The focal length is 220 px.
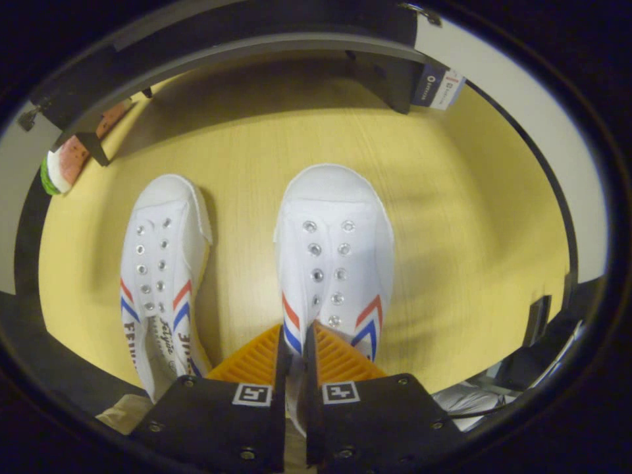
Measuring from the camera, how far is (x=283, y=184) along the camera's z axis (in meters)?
0.199

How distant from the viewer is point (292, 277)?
5.23 inches

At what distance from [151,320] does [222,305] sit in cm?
7.3

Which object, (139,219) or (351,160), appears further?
(351,160)

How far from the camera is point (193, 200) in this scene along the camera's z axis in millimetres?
152

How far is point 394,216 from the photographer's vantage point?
0.193m

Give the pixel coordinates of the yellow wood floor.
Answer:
(463,217)

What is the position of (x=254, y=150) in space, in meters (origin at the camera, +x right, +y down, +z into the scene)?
(-0.066, -0.111, 0.210)

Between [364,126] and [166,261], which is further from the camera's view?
[364,126]

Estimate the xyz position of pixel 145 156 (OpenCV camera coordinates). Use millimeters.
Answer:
(-242, -138, 208)

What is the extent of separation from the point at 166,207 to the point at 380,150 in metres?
0.229

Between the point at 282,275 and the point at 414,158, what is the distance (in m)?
0.212

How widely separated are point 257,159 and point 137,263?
0.167 m

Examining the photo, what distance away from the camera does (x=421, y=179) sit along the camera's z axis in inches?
8.19

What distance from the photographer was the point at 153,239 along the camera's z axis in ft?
0.433

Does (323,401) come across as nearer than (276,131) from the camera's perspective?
Yes

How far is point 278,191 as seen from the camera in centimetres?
19.6

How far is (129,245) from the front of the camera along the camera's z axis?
0.127 meters
